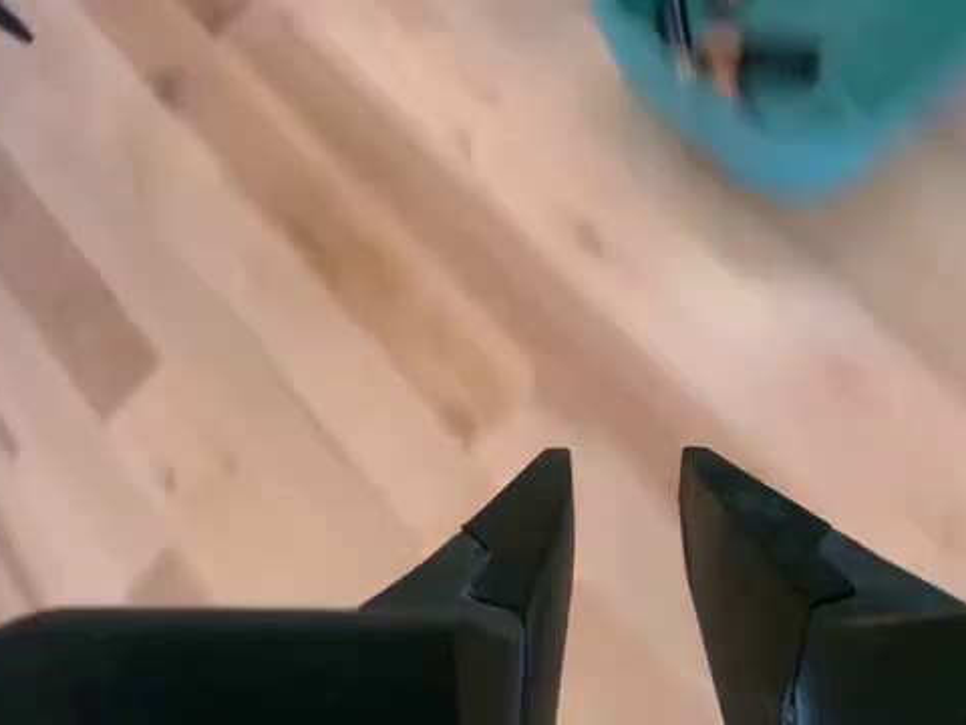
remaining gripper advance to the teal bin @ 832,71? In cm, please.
19.7 centimetres
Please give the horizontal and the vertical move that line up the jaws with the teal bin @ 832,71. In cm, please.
10.0 centimetres right, 7.6 centimetres up
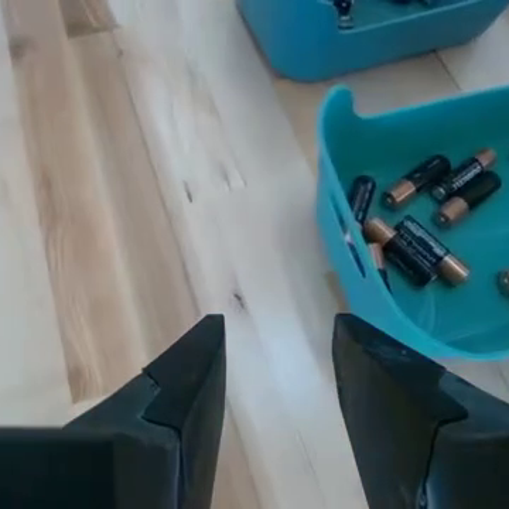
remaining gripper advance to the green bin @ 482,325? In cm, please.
13.2 centimetres
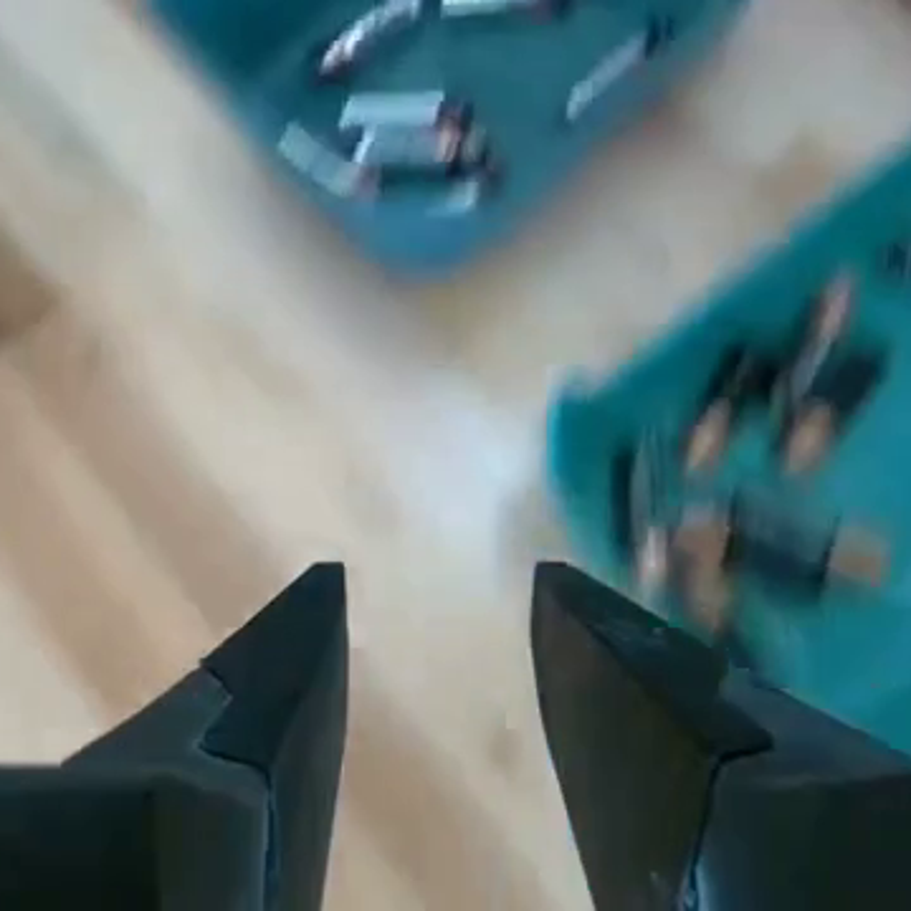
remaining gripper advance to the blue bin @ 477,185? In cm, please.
22.2 centimetres
